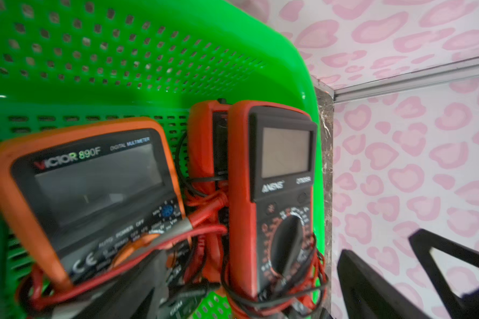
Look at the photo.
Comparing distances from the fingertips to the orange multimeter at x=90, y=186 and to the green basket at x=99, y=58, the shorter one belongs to the orange multimeter.
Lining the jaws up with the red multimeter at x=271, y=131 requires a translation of 1.2 cm to the right and 4.9 cm up.
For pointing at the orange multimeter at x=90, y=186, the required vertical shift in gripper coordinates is up.
